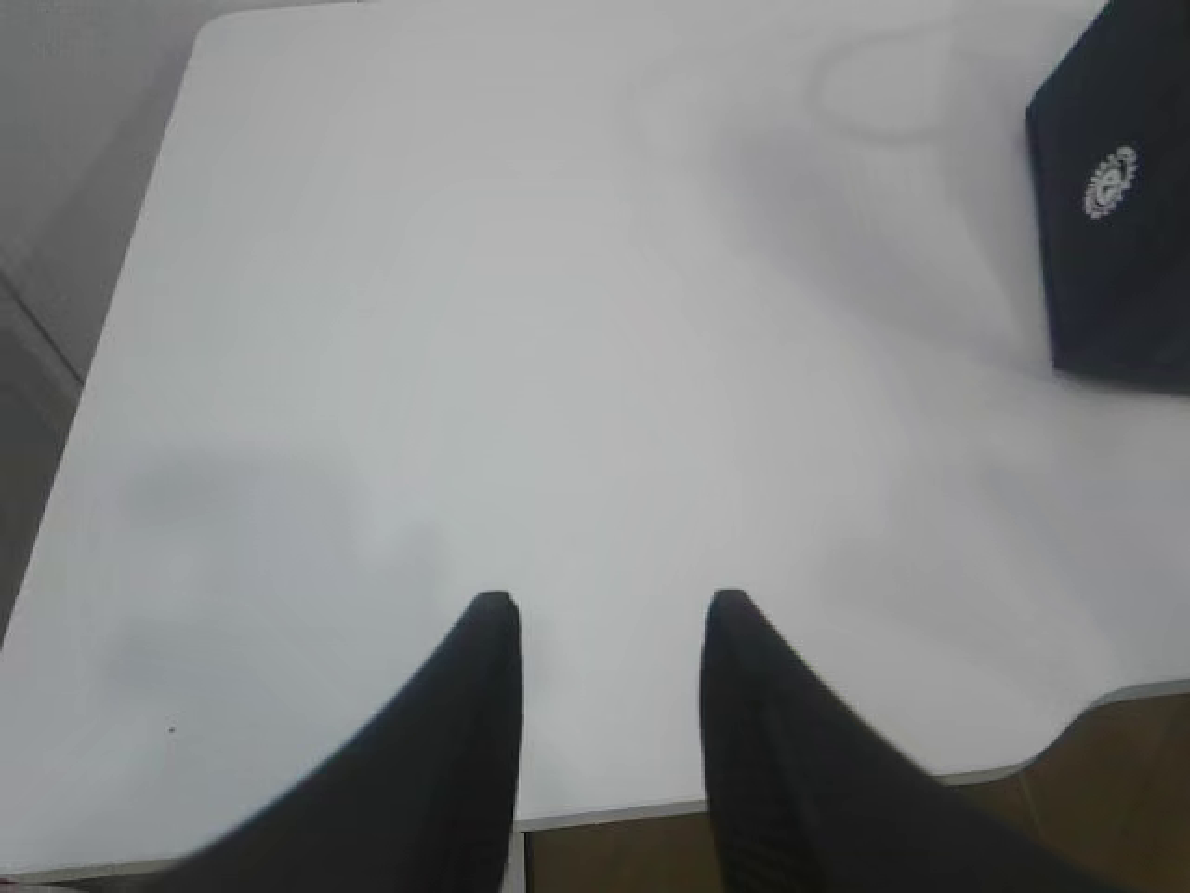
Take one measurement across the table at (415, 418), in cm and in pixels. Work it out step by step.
Actual size ≈ 50.3 cm
Edges: (66, 452), (1045, 357)
Size in the image = √((1045 − 66)² + (452 − 357)²) = 984 px
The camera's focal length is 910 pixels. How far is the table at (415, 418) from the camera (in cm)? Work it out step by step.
Depth = focal length × actual size / size in the image = 910 × 50.3 / 984 = 46.5 cm
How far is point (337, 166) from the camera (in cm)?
59.0
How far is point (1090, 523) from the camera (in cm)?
42.8
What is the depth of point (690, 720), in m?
0.37
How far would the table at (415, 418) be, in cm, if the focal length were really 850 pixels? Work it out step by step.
Depth = focal length × actual size / size in the image = 850 × 50.3 / 984 = 43.5 cm
